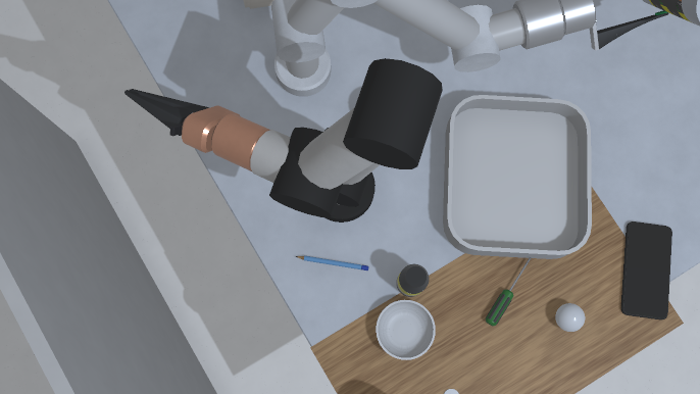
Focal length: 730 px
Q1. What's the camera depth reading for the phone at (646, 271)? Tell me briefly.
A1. The camera sees the phone at (646, 271) at a depth of 44.4 in.

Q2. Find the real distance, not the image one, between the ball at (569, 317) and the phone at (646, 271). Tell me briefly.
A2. The estimated distance from the phone at (646, 271) to the ball at (569, 317) is 6.2 in.

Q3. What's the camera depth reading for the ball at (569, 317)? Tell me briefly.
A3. From the lens, the ball at (569, 317) is about 42.4 in away.

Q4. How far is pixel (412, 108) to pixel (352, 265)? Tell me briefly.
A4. distance from pixel (412, 108) to pixel (352, 265) is roughly 17.9 in

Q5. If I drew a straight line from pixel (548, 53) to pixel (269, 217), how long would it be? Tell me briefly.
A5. The estimated distance from pixel (269, 217) to pixel (548, 53) is 20.9 in.

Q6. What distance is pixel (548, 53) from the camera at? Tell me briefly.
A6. The estimated depth of pixel (548, 53) from the camera is 47.7 in.

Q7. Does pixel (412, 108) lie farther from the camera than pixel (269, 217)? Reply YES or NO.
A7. NO.

